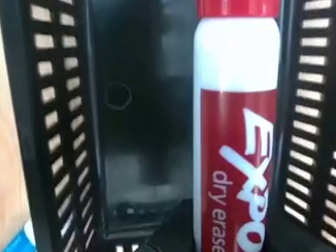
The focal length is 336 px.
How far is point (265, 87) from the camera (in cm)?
6.3
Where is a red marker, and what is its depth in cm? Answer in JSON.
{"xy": [237, 120], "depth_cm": 6.3}
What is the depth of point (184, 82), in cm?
14.0
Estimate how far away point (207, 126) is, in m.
0.066
